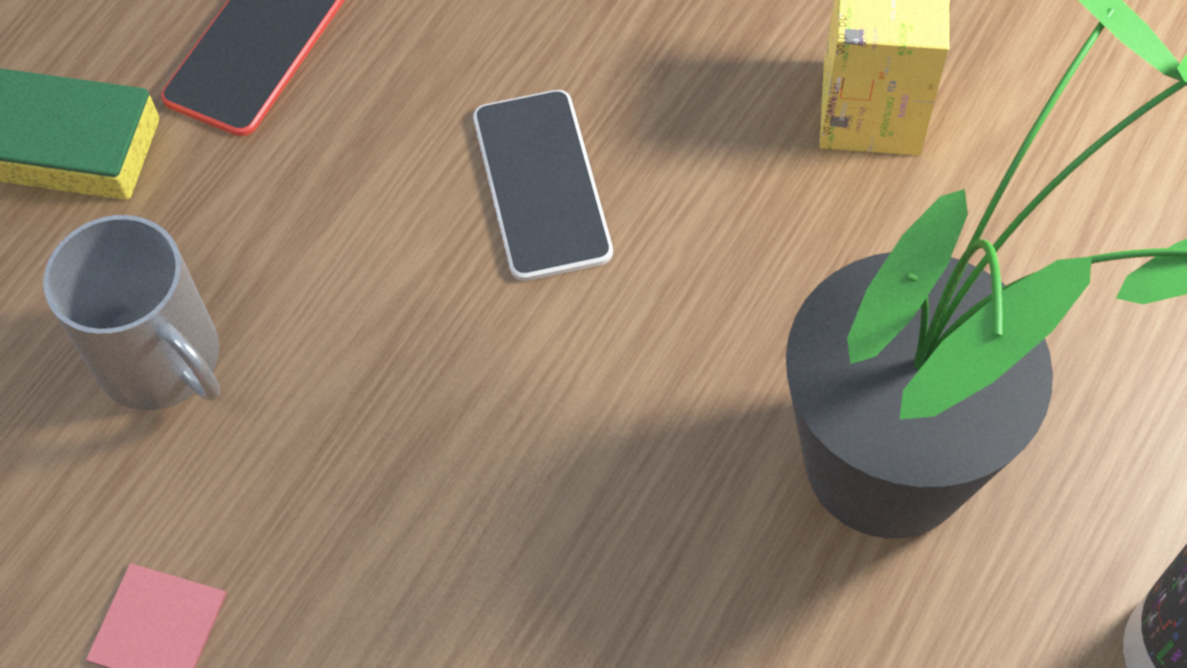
Please tell me the depth of the point at column 60, row 353 as seen from the camera. (Unit: millimeters)
1102 mm
From this vantage point, how far off is the point at column 246, row 50 in millimeters?
1206 mm
The box located at column 883, row 74 — depth in millimeters?
1083 mm
Is the tile located at column 156, row 621 less than 500 mm out from the lens? Write 1 for yes and 0 for no.
0
whether the point at column 36, row 93 is farther from the viewer than the point at column 971, row 280
Write 1 for yes and 0 for no.
1
